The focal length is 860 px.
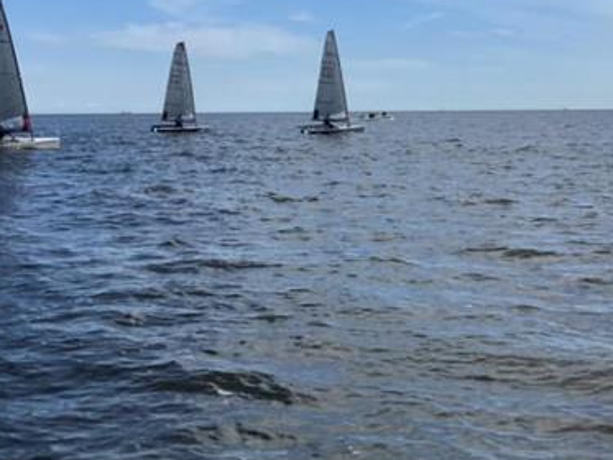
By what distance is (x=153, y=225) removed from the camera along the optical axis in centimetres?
2944

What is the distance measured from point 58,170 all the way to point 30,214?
79.2ft

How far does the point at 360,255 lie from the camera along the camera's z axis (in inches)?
916

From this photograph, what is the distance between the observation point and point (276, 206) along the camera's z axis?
35.4m

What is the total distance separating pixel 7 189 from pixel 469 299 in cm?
2906

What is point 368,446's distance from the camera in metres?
10.0

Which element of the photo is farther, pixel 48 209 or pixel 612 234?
pixel 48 209

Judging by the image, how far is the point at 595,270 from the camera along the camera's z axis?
69.3 ft

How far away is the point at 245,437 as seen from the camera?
10.3m

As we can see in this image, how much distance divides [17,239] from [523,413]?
18958 millimetres

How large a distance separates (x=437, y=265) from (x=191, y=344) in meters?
9.06

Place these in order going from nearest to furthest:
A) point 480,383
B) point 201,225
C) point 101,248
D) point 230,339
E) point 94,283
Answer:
1. point 480,383
2. point 230,339
3. point 94,283
4. point 101,248
5. point 201,225

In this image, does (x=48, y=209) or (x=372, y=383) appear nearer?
(x=372, y=383)

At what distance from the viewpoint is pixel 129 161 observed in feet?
212

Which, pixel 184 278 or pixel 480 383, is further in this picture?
pixel 184 278

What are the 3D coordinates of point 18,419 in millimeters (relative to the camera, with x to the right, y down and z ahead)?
(-3489, 2278, 10675)

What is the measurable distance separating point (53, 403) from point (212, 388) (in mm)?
2115

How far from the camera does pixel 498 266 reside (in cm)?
2139

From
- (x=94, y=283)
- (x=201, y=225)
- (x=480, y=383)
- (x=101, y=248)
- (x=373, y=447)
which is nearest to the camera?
(x=373, y=447)

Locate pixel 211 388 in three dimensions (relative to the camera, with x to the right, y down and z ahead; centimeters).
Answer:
(-131, 214, 1208)

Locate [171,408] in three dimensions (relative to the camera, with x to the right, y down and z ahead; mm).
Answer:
(-1724, 2244, 11273)

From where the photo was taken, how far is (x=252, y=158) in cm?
6850

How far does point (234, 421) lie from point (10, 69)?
55.3 metres
